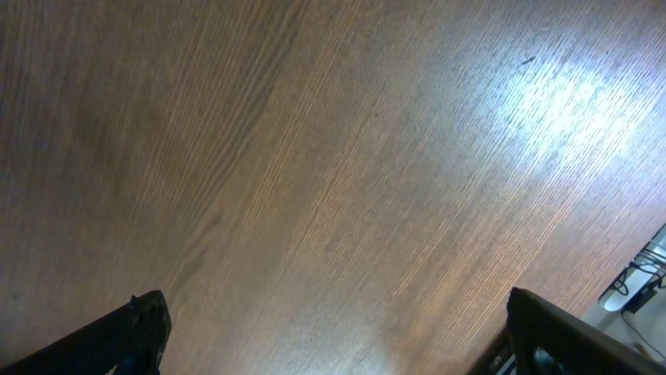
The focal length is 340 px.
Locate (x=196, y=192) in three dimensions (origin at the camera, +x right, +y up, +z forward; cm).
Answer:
(-11.6, -0.5, 29.3)

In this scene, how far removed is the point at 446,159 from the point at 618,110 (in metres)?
0.143

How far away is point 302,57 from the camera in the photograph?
0.842 feet

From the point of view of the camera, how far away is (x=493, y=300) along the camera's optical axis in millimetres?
336

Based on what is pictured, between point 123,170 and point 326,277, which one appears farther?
point 326,277

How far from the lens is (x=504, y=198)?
0.299 meters

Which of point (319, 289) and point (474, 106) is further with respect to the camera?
point (319, 289)

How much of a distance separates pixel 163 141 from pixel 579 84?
0.338 metres

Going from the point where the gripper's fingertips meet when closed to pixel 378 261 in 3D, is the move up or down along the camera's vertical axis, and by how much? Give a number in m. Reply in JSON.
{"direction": "down", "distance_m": 0.037}

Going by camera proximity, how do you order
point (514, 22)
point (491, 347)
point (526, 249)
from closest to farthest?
1. point (514, 22)
2. point (526, 249)
3. point (491, 347)

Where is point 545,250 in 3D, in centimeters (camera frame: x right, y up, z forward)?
(20.5, -6.1, 31.7)

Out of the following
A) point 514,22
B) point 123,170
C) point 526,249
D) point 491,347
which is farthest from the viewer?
point 491,347

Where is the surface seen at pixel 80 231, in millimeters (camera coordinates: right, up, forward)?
(-226, -41, 304)

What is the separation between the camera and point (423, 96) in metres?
0.268

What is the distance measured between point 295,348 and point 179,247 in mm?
159

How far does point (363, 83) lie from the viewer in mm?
264

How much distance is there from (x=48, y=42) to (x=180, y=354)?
30.8 cm

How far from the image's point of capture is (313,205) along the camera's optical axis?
298 mm

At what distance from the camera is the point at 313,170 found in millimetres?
287

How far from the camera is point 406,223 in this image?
0.305 m

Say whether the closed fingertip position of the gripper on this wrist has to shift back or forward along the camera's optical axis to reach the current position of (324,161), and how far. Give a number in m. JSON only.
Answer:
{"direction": "forward", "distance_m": 0.190}

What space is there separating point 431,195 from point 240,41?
0.655 ft

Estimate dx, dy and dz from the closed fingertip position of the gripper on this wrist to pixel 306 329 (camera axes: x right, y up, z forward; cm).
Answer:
(-2.4, -11.2, 25.0)

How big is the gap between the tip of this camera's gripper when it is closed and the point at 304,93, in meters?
0.203

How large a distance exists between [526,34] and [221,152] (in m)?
0.256

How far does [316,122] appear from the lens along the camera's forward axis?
27.4 cm

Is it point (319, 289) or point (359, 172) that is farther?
point (319, 289)
